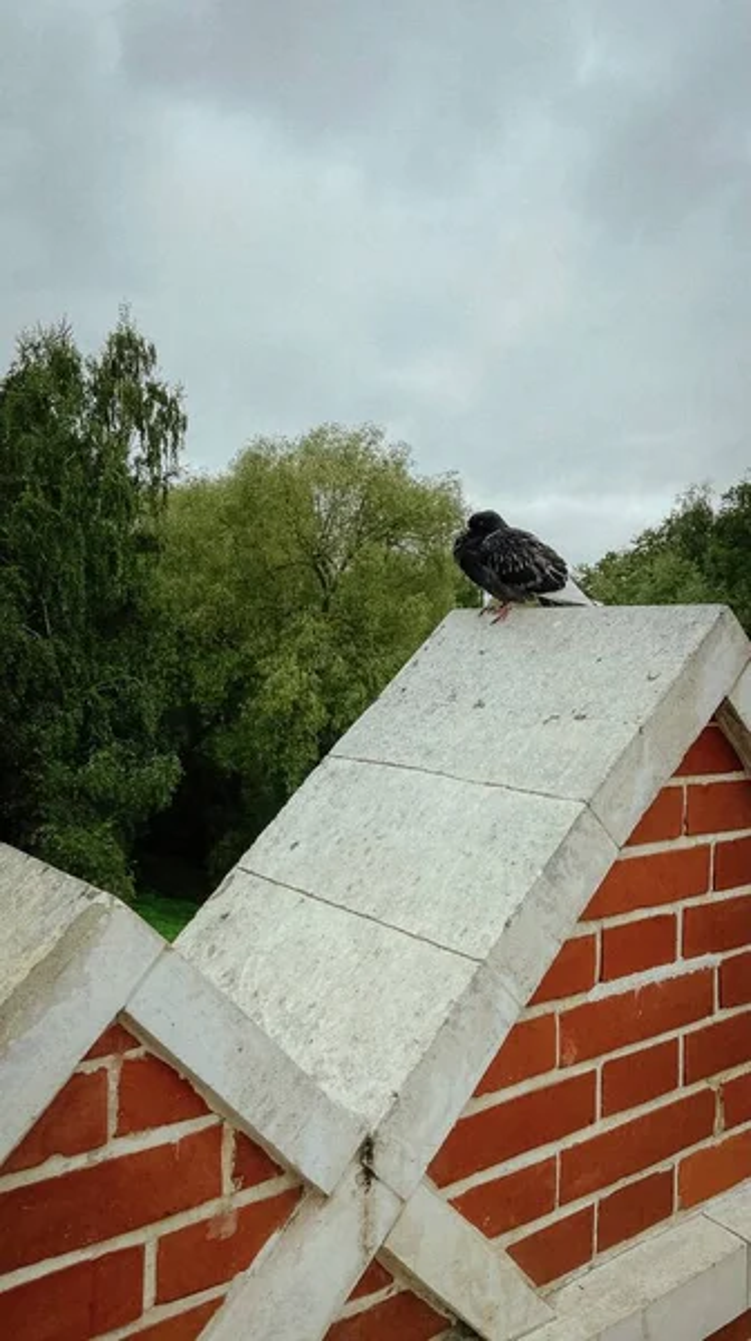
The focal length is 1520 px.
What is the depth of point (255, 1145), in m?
1.60
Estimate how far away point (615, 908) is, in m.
1.84
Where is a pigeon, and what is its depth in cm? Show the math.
Position in the image: (512, 566)
Edges: (459, 535), (588, 604)
Span in pixels = sqrt((588 - 459)**2 + (604 - 535)**2) = 146 px
Physical span ~ 29.1 cm
Distance = focal length * physical span / span in pixels = 1520 * 29.1 / 146 = 303.0 cm
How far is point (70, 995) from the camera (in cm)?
145.8
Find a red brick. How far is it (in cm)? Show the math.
Position in the image: (515, 1127)
Edges: (430, 1170), (595, 1087)
Span in pixels = sqrt((595 - 430)**2 + (1170 - 1087)**2) = 185 px
Physical span ~ 21.8 cm
Distance = focal length * physical span / span in pixels = 1520 * 21.8 / 185 = 179.1 cm
